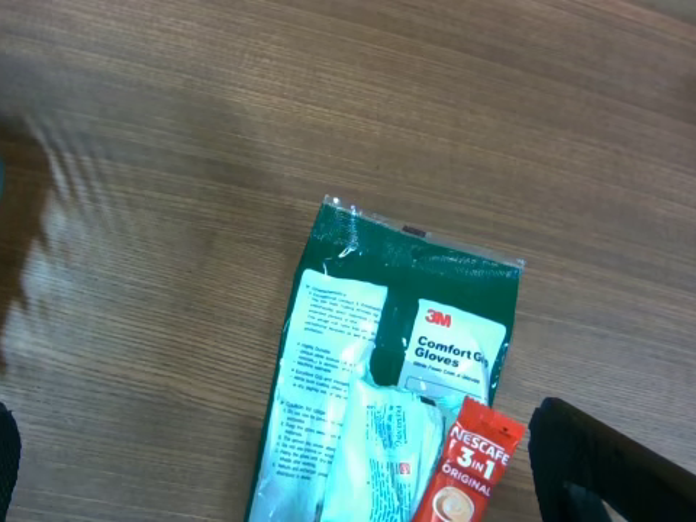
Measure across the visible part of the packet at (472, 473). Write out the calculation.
Real size ≈ 2.7 cm
Edges: (443, 460), (495, 484)
Size in pixels = sqrt((495 - 443)^2 + (484 - 460)^2) = 57 px
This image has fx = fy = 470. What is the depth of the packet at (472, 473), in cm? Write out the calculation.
Distance from the camera = focal length * real size / size in pixels = 470 * 2.7 / 57 = 22.3 cm
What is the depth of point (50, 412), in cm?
25.7
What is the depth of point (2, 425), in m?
0.088
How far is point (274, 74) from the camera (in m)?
0.322
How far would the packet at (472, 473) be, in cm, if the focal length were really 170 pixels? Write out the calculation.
Distance from the camera = focal length * real size / size in pixels = 170 * 2.7 / 57 = 8.1 cm
